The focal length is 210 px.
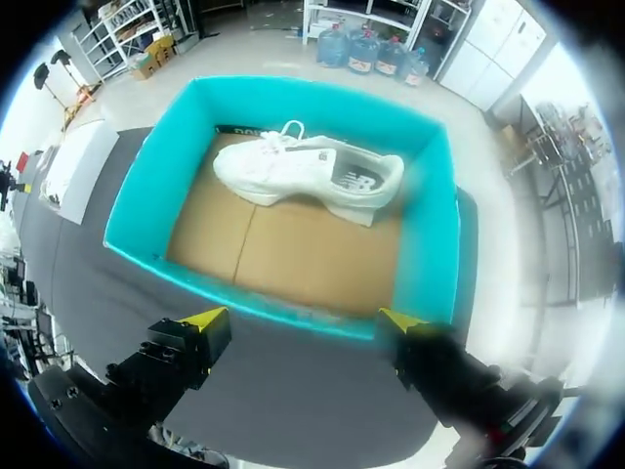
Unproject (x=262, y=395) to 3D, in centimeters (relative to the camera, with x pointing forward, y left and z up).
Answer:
(26.9, 7.5, -26.9)

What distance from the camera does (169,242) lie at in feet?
1.012

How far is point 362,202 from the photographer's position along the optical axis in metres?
0.270

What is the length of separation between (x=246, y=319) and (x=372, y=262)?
22.2 cm

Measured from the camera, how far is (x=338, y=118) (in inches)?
11.08

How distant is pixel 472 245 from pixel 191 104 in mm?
609

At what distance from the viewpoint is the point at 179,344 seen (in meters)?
0.062

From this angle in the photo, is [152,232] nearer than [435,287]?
No

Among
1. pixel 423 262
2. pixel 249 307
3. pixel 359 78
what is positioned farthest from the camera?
pixel 359 78

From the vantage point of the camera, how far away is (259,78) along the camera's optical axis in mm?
228

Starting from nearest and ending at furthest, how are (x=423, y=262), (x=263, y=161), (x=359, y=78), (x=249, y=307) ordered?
(x=249, y=307)
(x=423, y=262)
(x=263, y=161)
(x=359, y=78)

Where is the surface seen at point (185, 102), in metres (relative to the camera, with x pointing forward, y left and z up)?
(0.232, 0.191, 0.212)

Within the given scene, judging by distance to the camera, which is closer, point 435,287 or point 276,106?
point 435,287

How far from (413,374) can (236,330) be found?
294 millimetres

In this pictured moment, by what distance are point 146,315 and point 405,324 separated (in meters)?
0.421

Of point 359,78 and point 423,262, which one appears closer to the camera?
point 423,262

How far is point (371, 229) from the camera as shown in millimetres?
333

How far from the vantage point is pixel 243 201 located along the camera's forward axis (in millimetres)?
334

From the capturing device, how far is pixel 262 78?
0.748 ft

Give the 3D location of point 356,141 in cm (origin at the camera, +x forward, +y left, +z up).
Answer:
(32.0, -8.7, 16.4)

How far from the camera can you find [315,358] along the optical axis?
0.952ft

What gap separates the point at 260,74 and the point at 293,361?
2142mm

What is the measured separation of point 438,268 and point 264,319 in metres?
0.259
